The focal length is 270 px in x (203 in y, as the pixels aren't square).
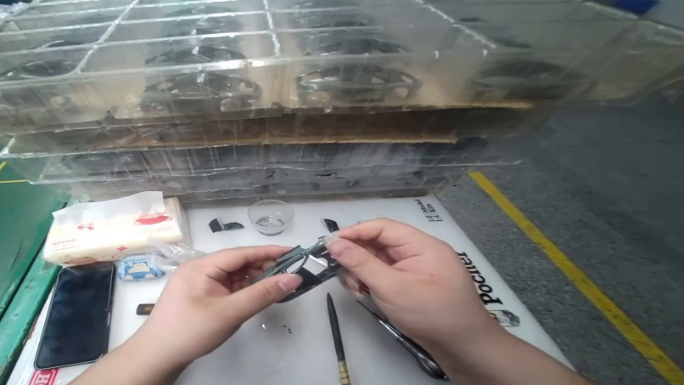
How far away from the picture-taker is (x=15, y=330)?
18.8cm

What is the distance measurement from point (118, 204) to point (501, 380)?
1.364 feet

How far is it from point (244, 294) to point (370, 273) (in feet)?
0.325

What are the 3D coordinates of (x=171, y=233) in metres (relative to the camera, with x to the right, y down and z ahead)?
(-0.211, 0.066, 0.292)

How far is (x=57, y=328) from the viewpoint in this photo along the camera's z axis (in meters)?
0.196

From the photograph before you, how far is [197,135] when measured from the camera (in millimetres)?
247

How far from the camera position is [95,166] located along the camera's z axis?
246 millimetres

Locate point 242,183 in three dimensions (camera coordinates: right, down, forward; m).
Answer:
(-0.125, -0.018, 0.339)

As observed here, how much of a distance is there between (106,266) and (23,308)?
12.9cm

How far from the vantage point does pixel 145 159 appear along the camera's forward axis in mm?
253

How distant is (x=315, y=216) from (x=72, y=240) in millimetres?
347

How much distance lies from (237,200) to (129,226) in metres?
0.183

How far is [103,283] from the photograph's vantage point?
9.83 inches

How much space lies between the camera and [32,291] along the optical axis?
0.228 metres

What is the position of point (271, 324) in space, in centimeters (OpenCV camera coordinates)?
(-7.4, 20.4, 28.2)

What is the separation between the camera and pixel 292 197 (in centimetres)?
44.8

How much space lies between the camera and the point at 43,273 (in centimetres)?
25.0

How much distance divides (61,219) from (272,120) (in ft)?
0.996
